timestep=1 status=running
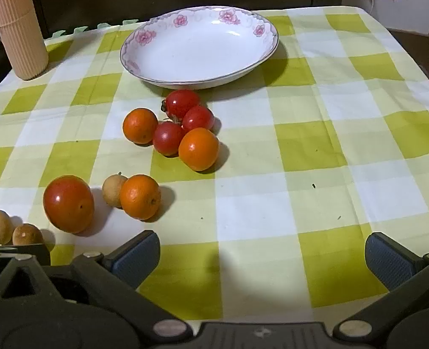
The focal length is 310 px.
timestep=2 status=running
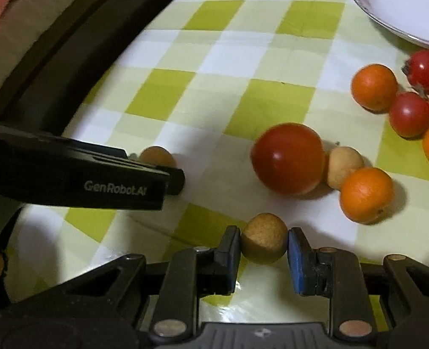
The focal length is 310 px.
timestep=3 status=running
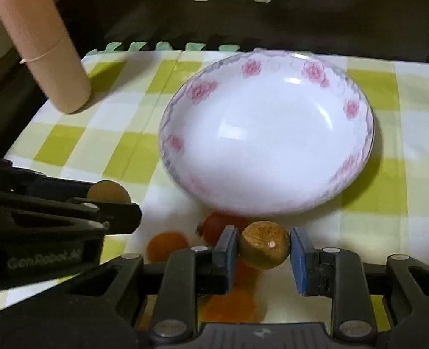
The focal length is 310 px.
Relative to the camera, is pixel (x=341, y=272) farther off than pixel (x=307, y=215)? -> Nope.
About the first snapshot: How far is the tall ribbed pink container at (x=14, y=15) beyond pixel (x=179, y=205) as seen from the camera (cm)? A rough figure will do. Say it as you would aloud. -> Six centimetres.
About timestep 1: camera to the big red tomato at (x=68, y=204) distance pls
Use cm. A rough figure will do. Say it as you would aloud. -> Twenty-one centimetres.
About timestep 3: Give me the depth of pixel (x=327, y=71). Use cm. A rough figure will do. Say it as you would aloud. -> Twenty-eight centimetres.
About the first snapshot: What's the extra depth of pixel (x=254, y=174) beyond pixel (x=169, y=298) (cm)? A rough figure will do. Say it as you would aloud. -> Six centimetres.
